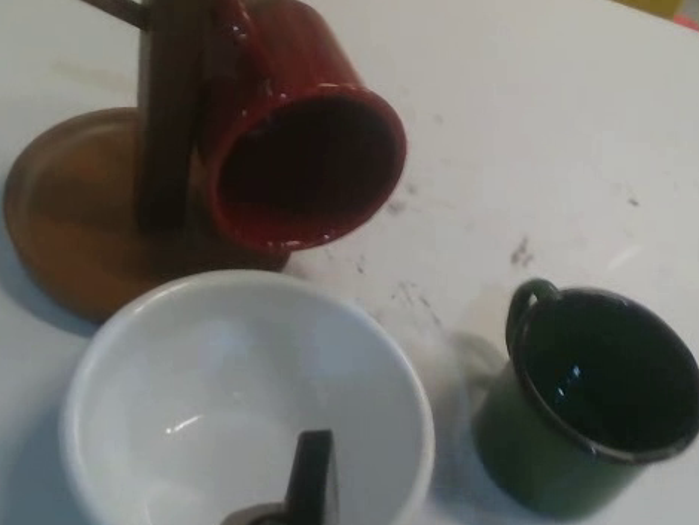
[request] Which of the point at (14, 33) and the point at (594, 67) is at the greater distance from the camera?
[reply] the point at (594, 67)
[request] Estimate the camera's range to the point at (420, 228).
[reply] 53.7 centimeters
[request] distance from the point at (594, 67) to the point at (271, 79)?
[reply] 37.7 centimeters
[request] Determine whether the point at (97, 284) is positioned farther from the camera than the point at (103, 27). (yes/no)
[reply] no
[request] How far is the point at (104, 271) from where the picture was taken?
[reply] 44.8 centimeters
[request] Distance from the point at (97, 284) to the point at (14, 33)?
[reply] 20.7 centimeters
